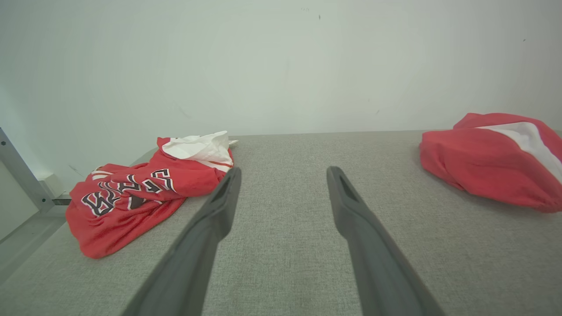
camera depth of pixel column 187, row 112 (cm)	65.0
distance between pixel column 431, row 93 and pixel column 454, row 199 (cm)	48.5
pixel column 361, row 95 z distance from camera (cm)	62.3
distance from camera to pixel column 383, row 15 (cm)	52.8
